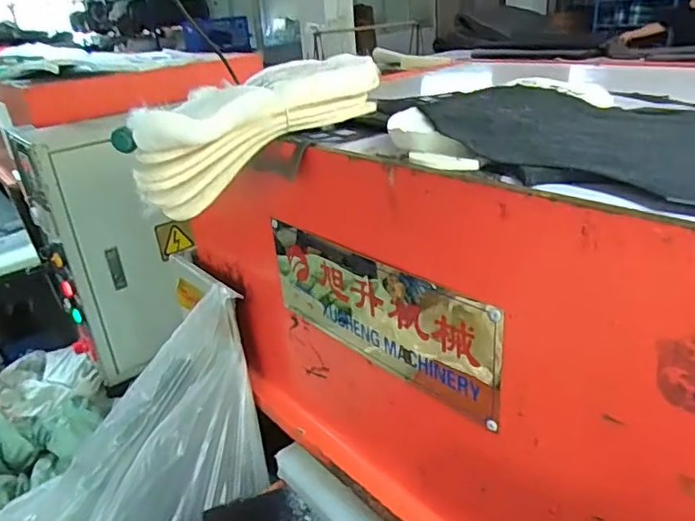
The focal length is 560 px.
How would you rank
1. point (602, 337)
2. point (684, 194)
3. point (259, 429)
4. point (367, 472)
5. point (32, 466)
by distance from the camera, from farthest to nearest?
point (32, 466)
point (259, 429)
point (367, 472)
point (602, 337)
point (684, 194)

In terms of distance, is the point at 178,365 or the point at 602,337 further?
the point at 178,365

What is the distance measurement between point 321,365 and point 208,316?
16.4 centimetres

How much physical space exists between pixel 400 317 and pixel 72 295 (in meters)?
0.826

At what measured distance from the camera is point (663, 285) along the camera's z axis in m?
0.273

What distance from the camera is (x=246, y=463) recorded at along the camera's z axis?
67.2 cm

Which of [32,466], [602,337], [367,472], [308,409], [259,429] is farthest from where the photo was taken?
[32,466]

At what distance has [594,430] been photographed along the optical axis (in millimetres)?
337

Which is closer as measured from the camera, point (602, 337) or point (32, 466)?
point (602, 337)

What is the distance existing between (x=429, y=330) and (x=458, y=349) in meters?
0.028

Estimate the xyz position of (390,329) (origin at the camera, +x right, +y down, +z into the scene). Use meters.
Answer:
(0.036, 0.057, 0.460)

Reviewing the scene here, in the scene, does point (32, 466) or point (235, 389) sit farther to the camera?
point (32, 466)

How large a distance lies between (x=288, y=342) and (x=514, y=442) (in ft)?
1.000

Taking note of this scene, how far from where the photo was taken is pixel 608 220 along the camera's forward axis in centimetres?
28.5

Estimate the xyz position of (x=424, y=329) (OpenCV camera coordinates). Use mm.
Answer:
(59, 53, 427)

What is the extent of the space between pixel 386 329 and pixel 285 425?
0.832 ft

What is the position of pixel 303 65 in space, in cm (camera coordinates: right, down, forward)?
(-4.5, -19.7, 56.2)

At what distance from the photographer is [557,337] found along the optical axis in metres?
0.336

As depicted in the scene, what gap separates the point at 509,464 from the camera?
15.96 inches

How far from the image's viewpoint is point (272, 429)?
0.693m

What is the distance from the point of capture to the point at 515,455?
0.395 meters

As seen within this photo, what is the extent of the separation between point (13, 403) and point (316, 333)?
1035 mm

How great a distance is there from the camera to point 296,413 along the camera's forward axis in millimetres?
636
